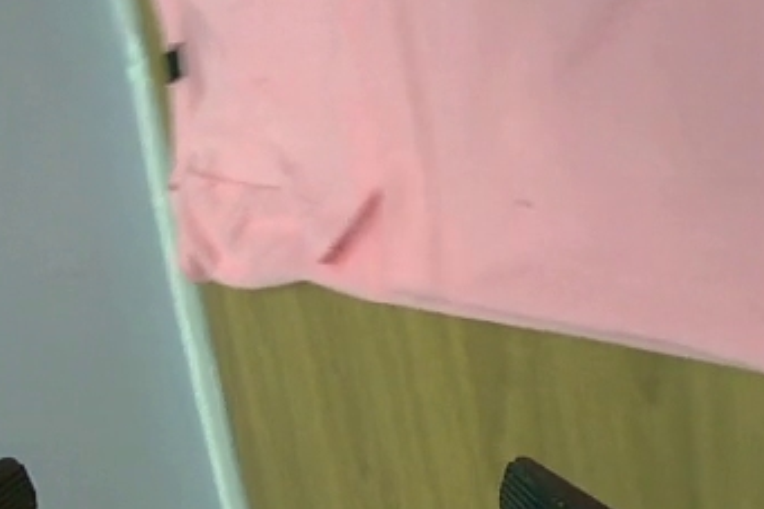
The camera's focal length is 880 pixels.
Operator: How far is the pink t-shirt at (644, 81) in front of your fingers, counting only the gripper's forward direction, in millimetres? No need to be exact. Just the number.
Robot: 122
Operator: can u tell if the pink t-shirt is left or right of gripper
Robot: right
